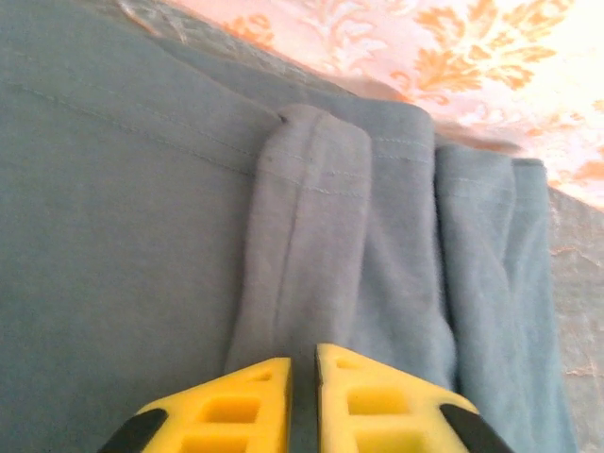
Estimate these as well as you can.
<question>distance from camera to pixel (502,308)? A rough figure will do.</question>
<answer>It's 0.14 m away.</answer>
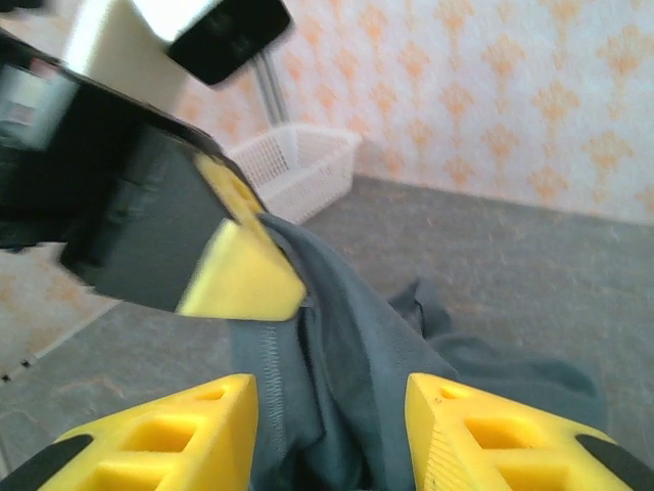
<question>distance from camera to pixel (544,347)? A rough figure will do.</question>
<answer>It's 0.43 m away.</answer>
